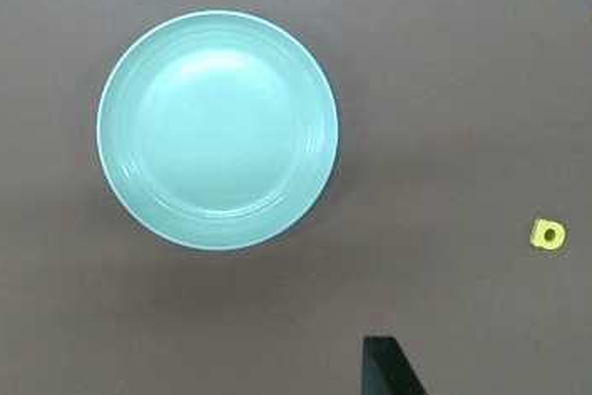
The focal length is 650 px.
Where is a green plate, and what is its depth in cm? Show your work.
Pixel: (218, 123)
Edges: (97, 129), (336, 129)
Apparent span = 336 - 97 = 239 px
Actual span ≈ 19.6 cm
Depth = focal length × actual span / apparent span = 650 × 19.6 / 239 = 53.3 cm
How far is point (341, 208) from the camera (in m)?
0.558
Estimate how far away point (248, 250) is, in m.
0.563
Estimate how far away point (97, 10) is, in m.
0.550
